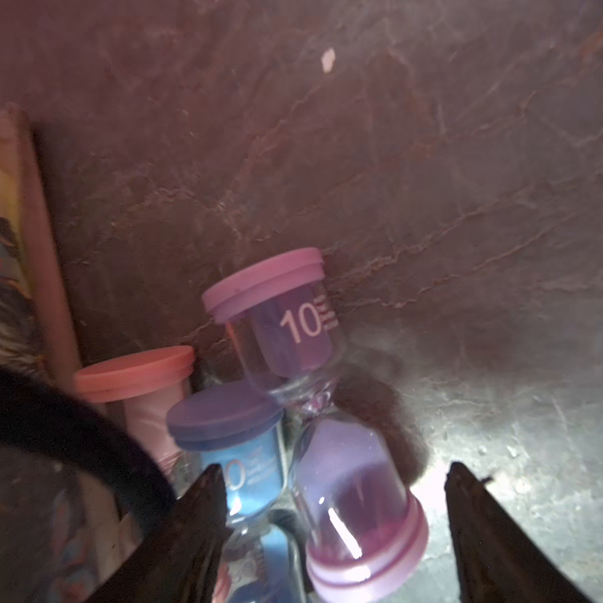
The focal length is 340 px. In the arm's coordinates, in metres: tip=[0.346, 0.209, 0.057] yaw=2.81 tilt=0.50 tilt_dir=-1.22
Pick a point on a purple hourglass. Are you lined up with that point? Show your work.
Purple hourglass: at (287, 334)
Where the gripper would land: (358, 442)
Gap right in the picture ~ -0.019 m
Gap up in the picture ~ 0.038 m
Picture right, in the arm's axes = (cos(yaw), sin(yaw)) = (cos(2.81), sin(2.81)) = (-0.946, 0.326)
Picture up, in the arm's axes = (-sin(yaw), cos(yaw)) = (-0.326, -0.946)
Move = gap right * picture right + gap up * picture up = -0.019 * (-0.946, 0.326) + 0.038 * (-0.326, -0.946) = (0.006, -0.042) m
New position = tip + move = (0.346, 0.209) + (0.006, -0.042) = (0.352, 0.167) m
Distance to move = sqrt(0.006**2 + (-0.042)**2) = 0.042 m
Lined up (within 0.02 m)? 0.042 >= 0.02, so no
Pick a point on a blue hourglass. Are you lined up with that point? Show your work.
Blue hourglass: at (241, 443)
Where the gripper would land: (358, 442)
Gap right in the picture ~ -0.037 m
Gap up in the picture ~ 0.001 m
Picture right, in the arm's axes = (cos(yaw), sin(yaw)) = (cos(2.81), sin(2.81)) = (-0.946, 0.326)
Picture up, in the arm's axes = (-sin(yaw), cos(yaw)) = (-0.326, -0.946)
Move = gap right * picture right + gap up * picture up = -0.037 * (-0.946, 0.326) + 0.001 * (-0.326, -0.946) = (0.035, -0.013) m
New position = tip + move = (0.346, 0.209) + (0.035, -0.013) = (0.381, 0.196) m
Distance to move = sqrt(0.035**2 + (-0.013)**2) = 0.037 m
Lined up (within 0.02 m)? 0.037 >= 0.02, so no
